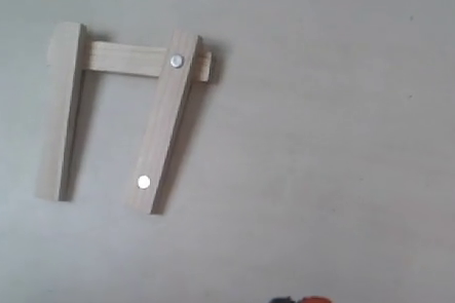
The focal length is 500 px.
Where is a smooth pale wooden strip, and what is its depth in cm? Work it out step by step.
Position in the image: (68, 42)
Opposite edges: (50, 199), (69, 23)
Apparent size = √((69 - 50)² + (199 - 23)²) = 177 px
Actual size ≈ 10.9 cm
Depth = focal length · actual size / apparent size = 500 · 10.9 / 177 = 30.8 cm
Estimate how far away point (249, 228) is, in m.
0.298
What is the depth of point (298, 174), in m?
0.295
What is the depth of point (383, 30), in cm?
29.3
